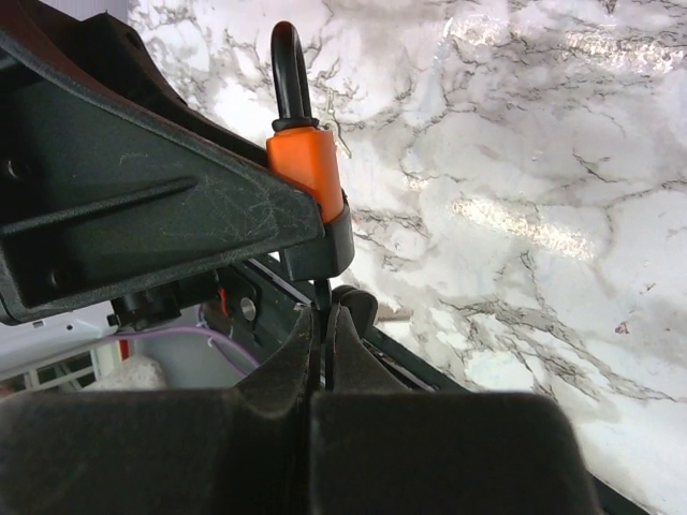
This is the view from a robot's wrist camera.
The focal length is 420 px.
| pixel (345,52) z-depth | 13.7in |
| pixel (586,38)/pixel (513,261) closer to camera | Pixel (586,38) |
| pixel (84,376) observed depth | 93.2in |
| relative depth pixel (253,120) wrt pixel (657,435) | 7.7in |
